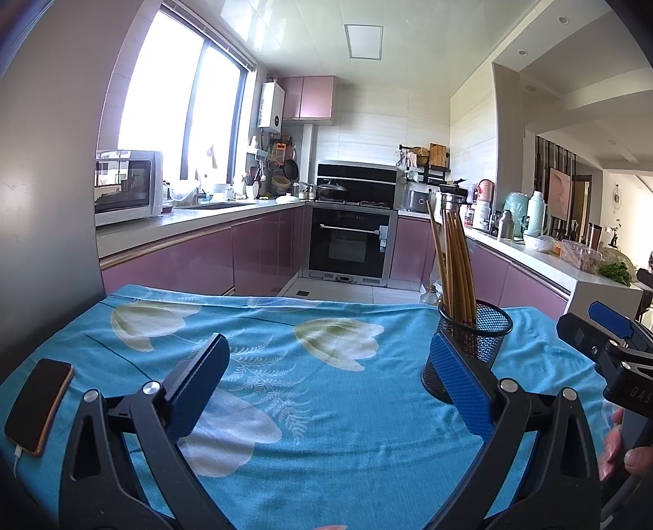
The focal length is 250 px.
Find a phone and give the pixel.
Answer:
[39, 412]

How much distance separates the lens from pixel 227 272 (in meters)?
1.120

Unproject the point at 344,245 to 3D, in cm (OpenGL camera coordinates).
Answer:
(15.0, 17.8, -248.0)

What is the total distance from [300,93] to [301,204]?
1.392 metres

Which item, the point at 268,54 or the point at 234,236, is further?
the point at 268,54

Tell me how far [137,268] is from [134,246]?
6.4 centimetres

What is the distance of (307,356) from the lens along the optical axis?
30.1 centimetres

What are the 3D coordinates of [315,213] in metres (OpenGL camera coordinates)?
(-0.131, 0.491, -2.423)

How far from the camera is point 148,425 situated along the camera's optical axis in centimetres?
4.3

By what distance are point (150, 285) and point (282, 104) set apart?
254.3 cm

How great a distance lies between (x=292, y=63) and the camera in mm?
1994

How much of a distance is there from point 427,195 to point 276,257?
166.8 cm

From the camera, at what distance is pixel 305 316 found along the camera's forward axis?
1.290ft

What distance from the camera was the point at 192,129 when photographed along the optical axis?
149.9cm

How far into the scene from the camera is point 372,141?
8.706 feet

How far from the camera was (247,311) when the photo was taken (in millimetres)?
384

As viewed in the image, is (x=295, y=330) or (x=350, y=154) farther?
(x=350, y=154)

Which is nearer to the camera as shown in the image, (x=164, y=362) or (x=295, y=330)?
(x=164, y=362)
